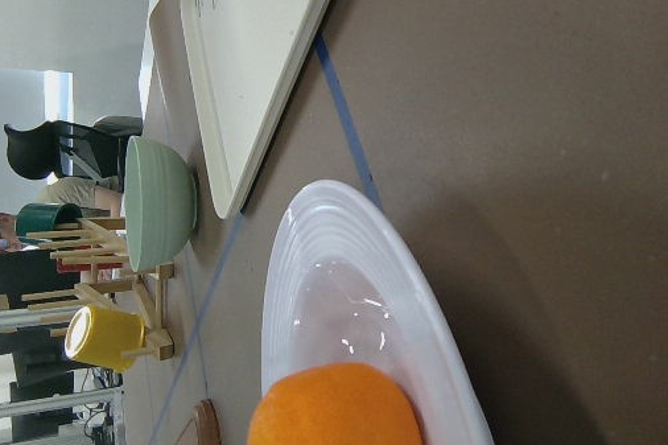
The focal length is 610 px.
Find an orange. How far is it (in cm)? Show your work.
Location: (339, 419)
Endpoints: (250, 427), (417, 427)
Apparent size = 417 − 250 = 167 px
Real size ≈ 5.4 cm
Distance = focal length × real size ÷ apparent size = 610 × 5.4 ÷ 167 = 19.7 cm
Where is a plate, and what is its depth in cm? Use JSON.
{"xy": [349, 295], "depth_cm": 24.6}
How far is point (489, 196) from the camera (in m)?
0.20
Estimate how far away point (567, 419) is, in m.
0.17
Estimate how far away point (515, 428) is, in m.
0.19
